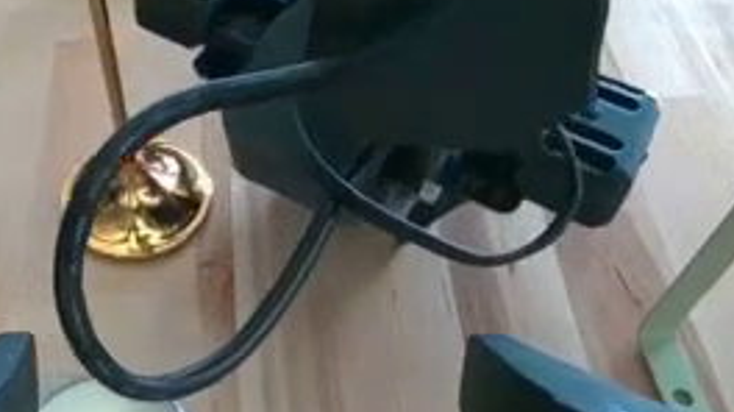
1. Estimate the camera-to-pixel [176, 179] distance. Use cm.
38 centimetres
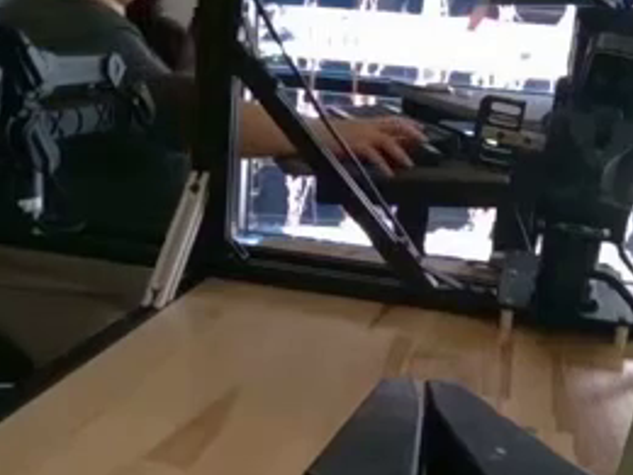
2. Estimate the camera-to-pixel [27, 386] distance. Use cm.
55 centimetres
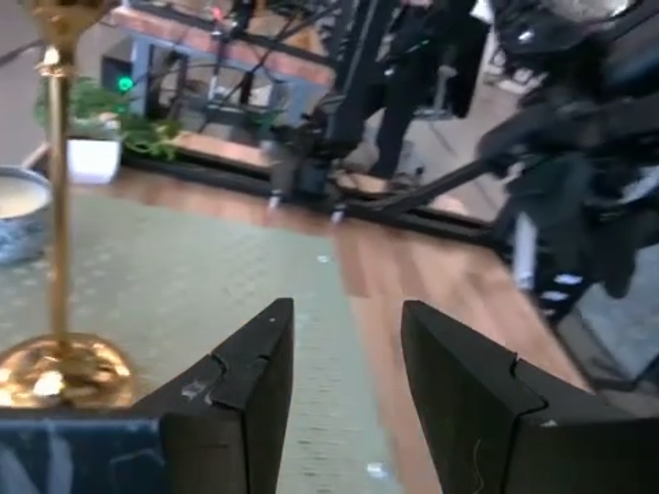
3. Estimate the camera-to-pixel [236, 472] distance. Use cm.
5 centimetres
